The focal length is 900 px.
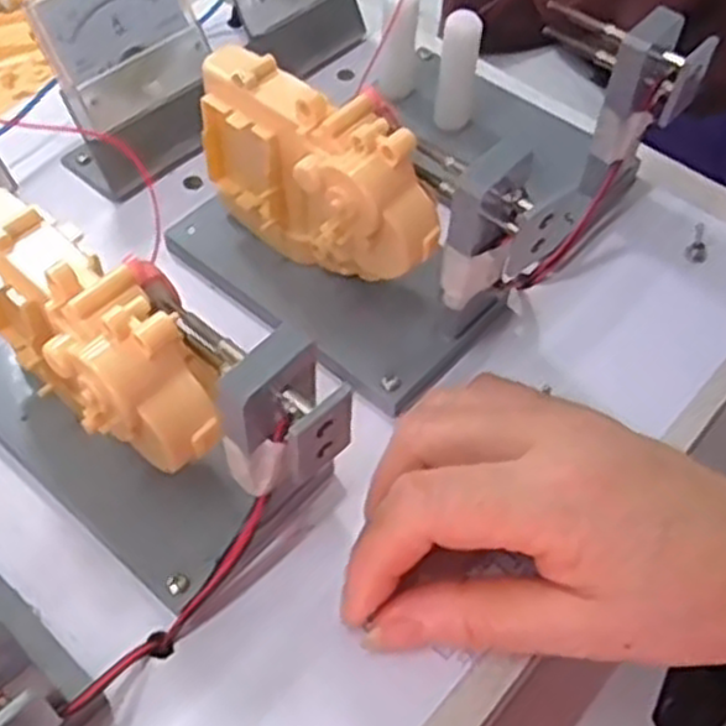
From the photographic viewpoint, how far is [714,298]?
355 mm

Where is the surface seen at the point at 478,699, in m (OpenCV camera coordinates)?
(0.033, 0.098, 0.264)

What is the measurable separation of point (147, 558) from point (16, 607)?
1.63 inches

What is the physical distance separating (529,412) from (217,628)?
0.115m

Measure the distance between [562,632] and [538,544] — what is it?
2.9 cm

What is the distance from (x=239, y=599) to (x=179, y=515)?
0.033m

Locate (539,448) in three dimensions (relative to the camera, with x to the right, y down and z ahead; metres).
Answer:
(0.050, 0.024, 0.254)

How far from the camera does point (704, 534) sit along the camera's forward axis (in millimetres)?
244

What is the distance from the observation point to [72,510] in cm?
28.9

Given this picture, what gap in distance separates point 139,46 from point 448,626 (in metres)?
0.254

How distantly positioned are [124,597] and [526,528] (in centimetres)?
12.4

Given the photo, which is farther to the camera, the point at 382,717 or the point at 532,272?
the point at 532,272

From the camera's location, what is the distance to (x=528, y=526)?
9.57 inches

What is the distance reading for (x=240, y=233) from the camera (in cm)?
35.1

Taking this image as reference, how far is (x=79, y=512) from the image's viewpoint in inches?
11.37

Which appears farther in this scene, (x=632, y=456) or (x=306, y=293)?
(x=306, y=293)

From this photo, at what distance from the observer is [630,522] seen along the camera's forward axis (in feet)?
0.787

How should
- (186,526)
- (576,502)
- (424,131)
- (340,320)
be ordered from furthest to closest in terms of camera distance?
1. (424,131)
2. (340,320)
3. (186,526)
4. (576,502)

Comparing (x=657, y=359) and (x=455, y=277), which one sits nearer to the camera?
(x=455, y=277)

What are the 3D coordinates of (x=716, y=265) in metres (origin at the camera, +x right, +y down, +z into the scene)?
(0.142, -0.039, 0.365)

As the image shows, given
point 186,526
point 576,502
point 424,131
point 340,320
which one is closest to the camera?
point 576,502

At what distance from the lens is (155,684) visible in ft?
0.862

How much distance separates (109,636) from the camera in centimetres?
26.7
